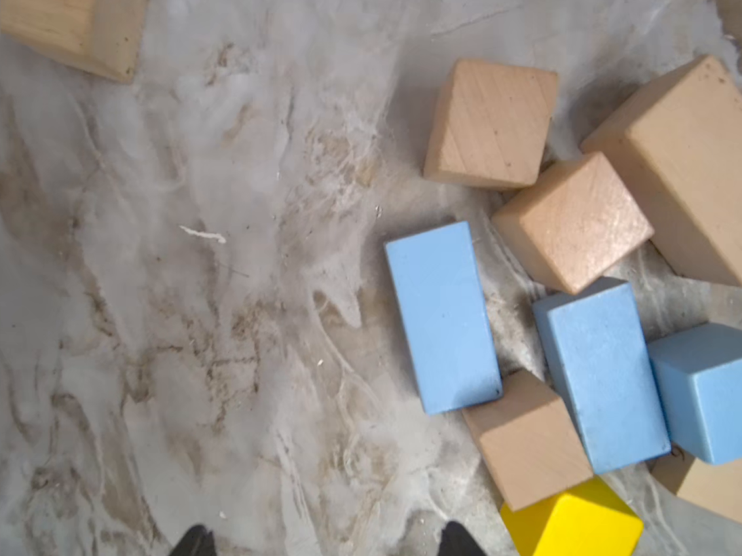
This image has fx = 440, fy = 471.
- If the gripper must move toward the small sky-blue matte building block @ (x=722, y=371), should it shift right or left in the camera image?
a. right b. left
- a.
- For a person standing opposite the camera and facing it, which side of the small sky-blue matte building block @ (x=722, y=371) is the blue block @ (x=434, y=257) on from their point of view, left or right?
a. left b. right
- b.
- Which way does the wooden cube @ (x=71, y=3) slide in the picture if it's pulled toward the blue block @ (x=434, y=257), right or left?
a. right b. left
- a.
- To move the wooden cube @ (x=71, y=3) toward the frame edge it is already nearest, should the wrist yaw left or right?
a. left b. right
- b.
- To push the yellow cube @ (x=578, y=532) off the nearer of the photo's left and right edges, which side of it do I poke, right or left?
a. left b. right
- a.
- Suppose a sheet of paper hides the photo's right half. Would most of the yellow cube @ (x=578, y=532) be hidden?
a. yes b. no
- a.
